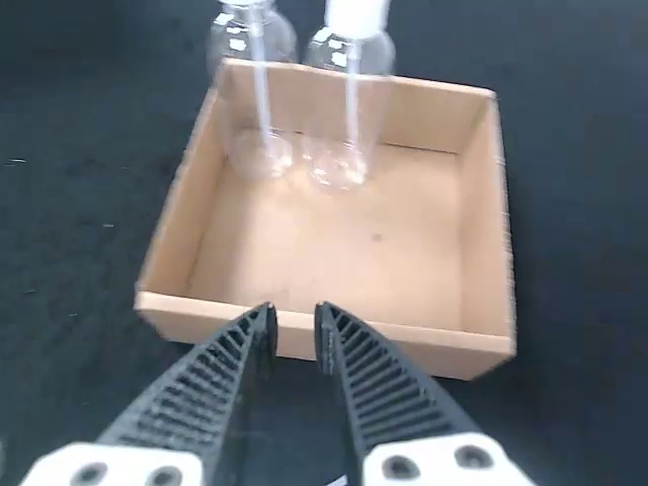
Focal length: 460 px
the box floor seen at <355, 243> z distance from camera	0.260 m.
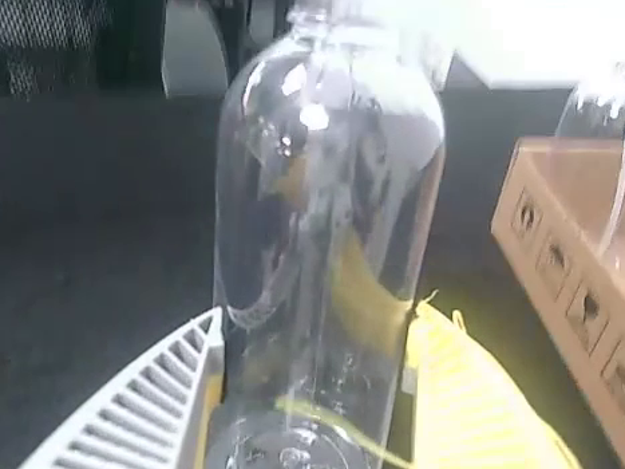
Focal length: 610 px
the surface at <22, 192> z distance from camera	0.380 m.
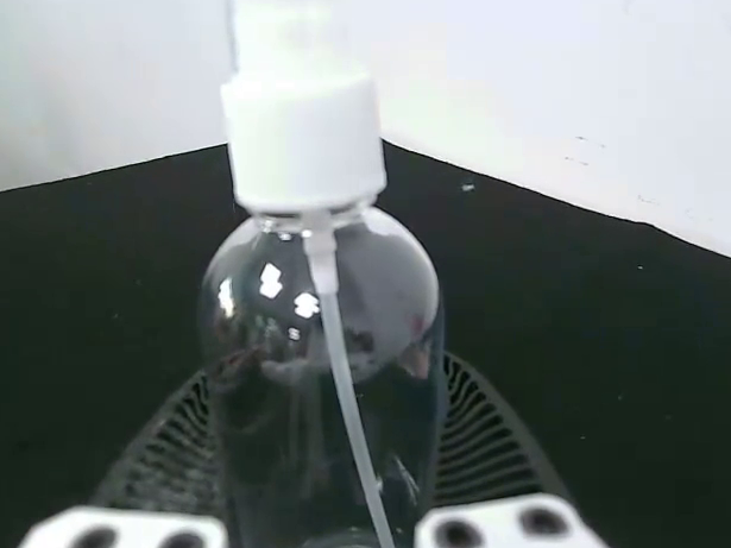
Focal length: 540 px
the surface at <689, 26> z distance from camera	0.288 m.
